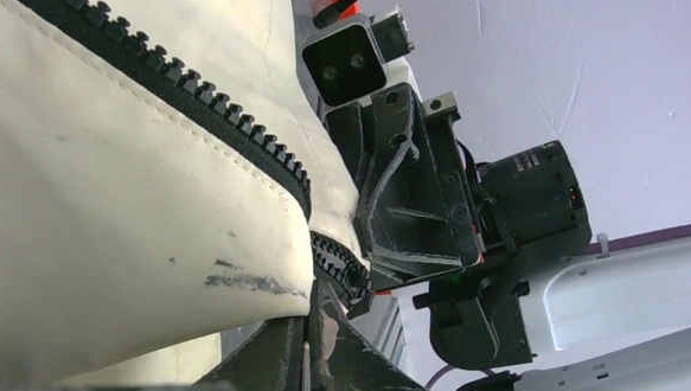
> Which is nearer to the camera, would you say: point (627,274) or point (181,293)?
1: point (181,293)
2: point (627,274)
1
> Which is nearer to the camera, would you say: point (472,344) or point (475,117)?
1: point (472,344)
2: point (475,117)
1
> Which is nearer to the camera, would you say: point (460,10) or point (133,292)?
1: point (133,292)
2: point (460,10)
1
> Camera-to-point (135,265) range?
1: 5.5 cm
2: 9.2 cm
2
